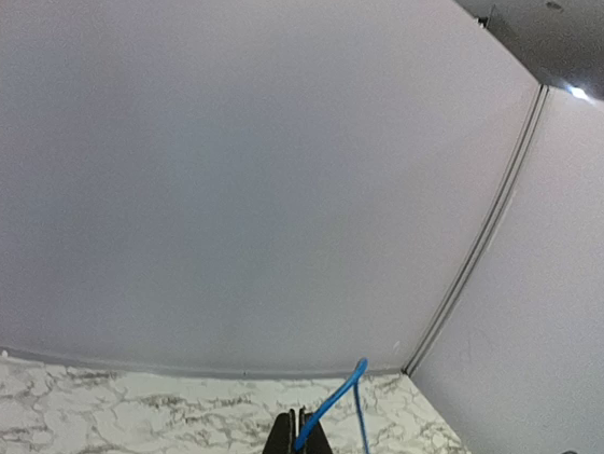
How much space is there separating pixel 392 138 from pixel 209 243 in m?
0.41

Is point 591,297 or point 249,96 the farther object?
point 591,297

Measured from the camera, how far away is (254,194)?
63.6 centimetres

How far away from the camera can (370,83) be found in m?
0.63

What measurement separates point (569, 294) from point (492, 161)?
1.278 feet

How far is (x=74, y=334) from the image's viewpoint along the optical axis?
596mm

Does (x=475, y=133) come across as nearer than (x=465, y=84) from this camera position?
No

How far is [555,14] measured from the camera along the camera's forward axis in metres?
1.83

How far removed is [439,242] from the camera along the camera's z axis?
0.89 metres

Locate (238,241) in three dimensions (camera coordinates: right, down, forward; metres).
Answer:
(-0.117, 0.026, 0.660)

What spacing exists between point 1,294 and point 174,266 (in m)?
0.35

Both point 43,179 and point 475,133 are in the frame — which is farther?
point 475,133

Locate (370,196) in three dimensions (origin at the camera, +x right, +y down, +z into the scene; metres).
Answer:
(0.142, -0.062, 0.738)

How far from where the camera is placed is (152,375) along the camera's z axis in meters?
0.67

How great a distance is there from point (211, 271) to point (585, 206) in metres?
0.86

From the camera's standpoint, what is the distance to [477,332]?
2.962ft

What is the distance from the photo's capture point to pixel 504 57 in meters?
0.73

